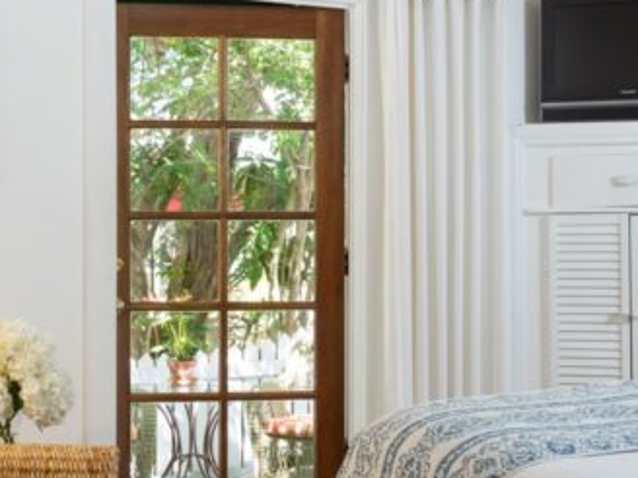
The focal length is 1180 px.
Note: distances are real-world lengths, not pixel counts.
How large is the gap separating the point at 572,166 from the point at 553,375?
82 centimetres

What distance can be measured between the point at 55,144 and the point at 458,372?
66.7 inches

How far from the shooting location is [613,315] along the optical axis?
14.6 feet

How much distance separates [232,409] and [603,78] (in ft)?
6.32

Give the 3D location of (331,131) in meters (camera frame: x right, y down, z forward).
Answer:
(0.05, -0.40, 4.42)

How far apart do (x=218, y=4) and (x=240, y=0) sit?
84mm

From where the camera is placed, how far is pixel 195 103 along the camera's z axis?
14.2 ft

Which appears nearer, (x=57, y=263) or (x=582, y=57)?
(x=57, y=263)

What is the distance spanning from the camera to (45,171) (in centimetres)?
391

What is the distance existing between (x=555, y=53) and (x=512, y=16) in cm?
25

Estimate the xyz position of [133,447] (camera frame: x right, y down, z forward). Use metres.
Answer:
(-0.67, 0.76, 4.30)

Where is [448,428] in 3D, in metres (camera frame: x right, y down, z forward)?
(0.27, 0.40, 2.44)

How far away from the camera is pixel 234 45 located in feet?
14.3

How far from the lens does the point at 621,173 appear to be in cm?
444

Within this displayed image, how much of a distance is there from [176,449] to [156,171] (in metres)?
1.02

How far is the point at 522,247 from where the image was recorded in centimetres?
463

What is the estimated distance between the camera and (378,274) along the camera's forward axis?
4.41 metres

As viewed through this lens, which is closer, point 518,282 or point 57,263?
point 57,263

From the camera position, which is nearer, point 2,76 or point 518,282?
point 2,76

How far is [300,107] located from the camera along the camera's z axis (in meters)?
4.42

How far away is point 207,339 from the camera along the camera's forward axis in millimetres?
4347
